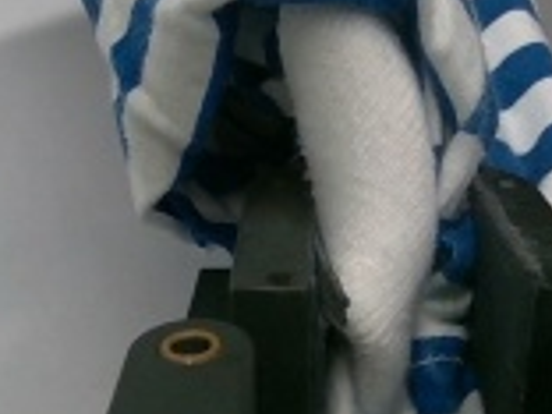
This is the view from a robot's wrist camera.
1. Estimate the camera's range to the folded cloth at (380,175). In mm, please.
Approximately 90 millimetres.
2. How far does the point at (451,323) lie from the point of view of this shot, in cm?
Approximately 9.7 centimetres.
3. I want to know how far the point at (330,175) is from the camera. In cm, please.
Approximately 9.2 centimetres.
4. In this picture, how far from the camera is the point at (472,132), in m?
Approximately 0.100 metres.
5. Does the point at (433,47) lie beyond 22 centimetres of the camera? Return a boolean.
False
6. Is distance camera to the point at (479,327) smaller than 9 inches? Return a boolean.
True
